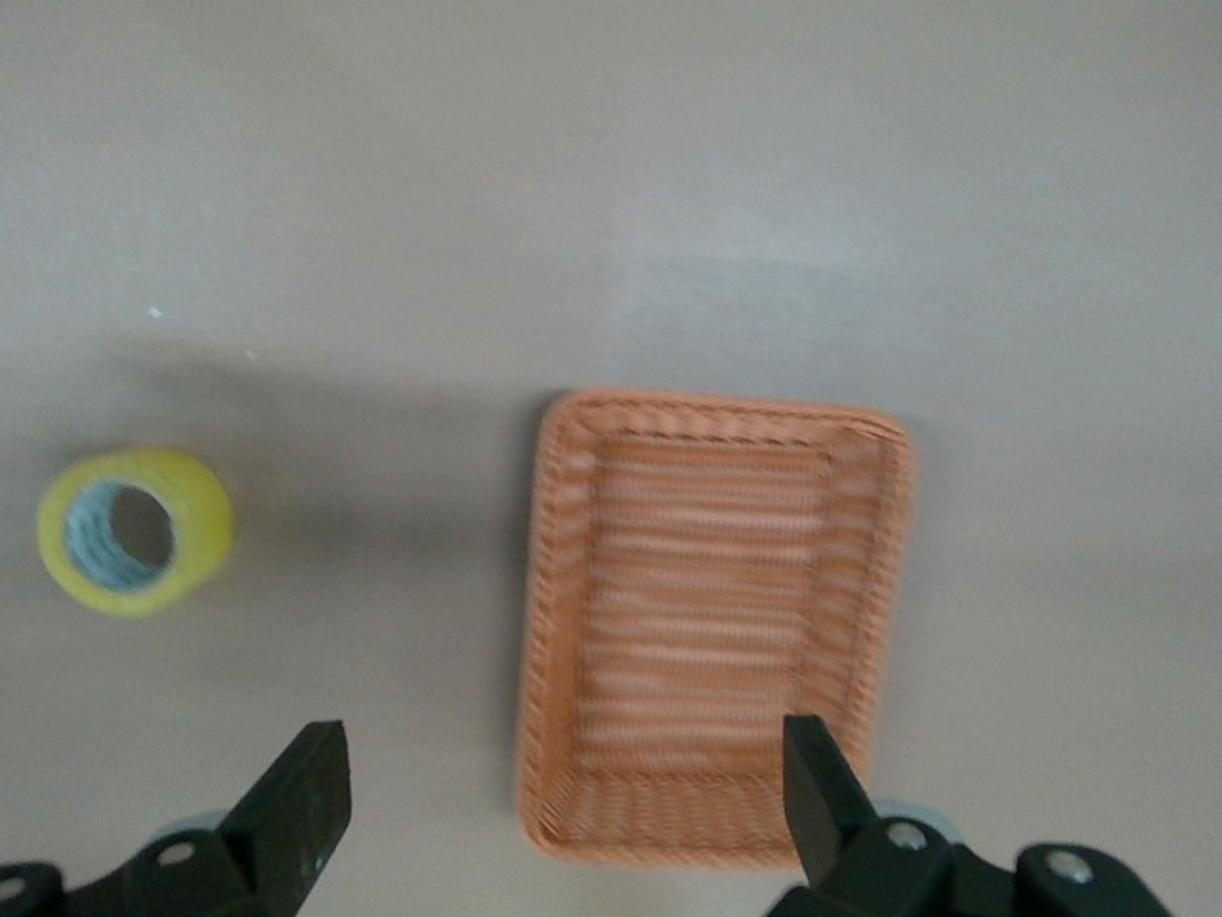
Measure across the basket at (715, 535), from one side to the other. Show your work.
Physical size ≈ 24.5 cm
Edges: (527, 620), (883, 643)
Apparent size = √((883 − 527)² + (643 − 620)²) = 357 px
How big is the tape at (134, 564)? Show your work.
Physical size ≈ 11.5 cm
Edges: (135, 449), (135, 616)
Apparent size = 616 − 449 = 167 px
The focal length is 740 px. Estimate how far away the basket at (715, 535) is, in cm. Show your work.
Distance from the camera = focal length × physical size / apparent size = 740 × 24.5 / 357 = 50.8 cm
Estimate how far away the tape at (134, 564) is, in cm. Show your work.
Distance from the camera = focal length × physical size / apparent size = 740 × 11.5 / 167 = 51.0 cm
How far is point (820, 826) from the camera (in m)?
0.123
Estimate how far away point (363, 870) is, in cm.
58.5
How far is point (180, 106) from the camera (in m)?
0.490
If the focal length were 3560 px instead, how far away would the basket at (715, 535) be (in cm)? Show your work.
Distance from the camera = focal length × physical size / apparent size = 3560 × 24.5 / 357 = 244.3 cm
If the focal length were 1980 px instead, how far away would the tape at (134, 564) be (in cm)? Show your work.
Distance from the camera = focal length × physical size / apparent size = 1980 × 11.5 / 167 = 136.3 cm
